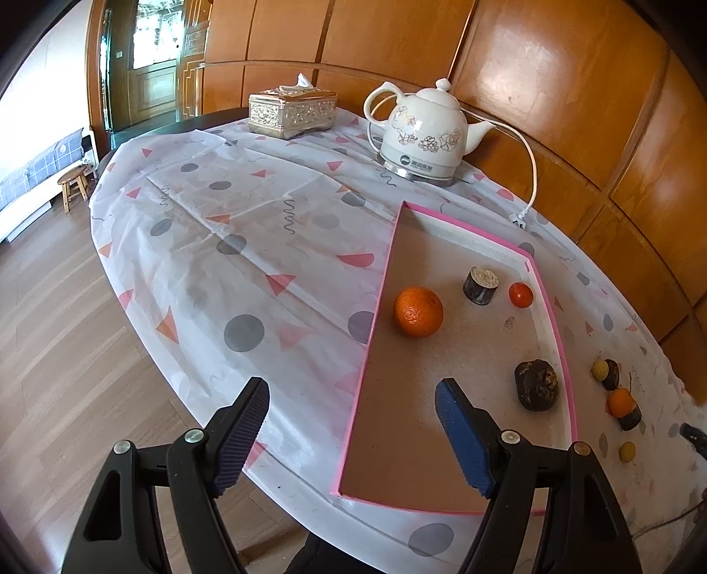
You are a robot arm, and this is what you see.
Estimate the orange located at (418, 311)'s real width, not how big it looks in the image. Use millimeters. 38 mm
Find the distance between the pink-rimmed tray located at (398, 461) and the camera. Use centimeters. 15.1 cm
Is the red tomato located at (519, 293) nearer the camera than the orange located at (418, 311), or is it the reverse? the orange
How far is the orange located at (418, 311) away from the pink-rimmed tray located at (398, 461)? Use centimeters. 10.3 cm
